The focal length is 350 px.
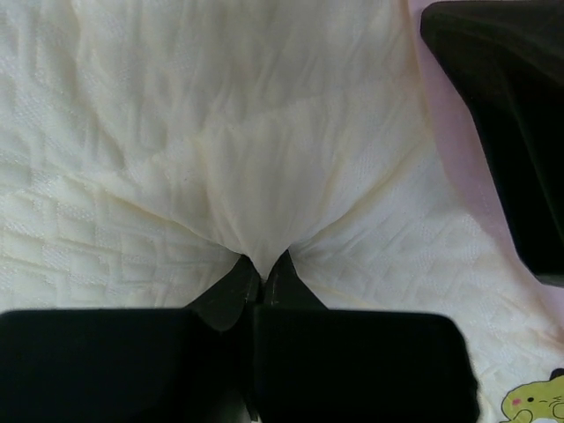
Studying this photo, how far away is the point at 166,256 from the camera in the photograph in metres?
0.140

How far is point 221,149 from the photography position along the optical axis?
12.3cm

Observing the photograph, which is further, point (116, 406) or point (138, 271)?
point (138, 271)

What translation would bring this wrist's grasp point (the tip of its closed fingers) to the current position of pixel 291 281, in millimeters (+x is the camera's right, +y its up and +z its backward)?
(9, -3, 49)

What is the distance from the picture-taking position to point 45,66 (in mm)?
107

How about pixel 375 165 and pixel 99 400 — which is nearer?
pixel 99 400

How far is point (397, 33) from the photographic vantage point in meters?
0.113

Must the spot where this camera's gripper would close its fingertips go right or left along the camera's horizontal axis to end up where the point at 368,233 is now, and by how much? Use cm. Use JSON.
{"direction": "right", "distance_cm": 4.3}

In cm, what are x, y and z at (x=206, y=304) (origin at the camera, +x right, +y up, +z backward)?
(-1.8, -2.2, -8.3)

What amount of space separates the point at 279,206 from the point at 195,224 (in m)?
0.034

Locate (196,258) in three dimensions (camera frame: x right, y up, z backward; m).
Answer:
(-0.035, -0.018, -0.142)

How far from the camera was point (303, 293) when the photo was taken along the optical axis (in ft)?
0.301

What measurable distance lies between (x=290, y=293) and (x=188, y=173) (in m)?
0.062

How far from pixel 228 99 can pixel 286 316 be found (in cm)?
9.8

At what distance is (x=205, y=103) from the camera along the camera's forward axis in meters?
0.116

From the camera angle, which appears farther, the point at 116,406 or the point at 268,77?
the point at 268,77

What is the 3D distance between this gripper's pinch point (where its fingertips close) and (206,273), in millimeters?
27

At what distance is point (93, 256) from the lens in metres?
0.137

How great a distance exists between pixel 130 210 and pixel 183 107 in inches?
1.81

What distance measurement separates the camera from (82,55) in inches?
4.21

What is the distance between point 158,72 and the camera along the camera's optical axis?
11.0 cm

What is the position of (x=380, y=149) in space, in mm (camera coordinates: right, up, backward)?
(37, 25, -132)

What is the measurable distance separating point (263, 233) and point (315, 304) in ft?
0.174

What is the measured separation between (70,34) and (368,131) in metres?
0.102
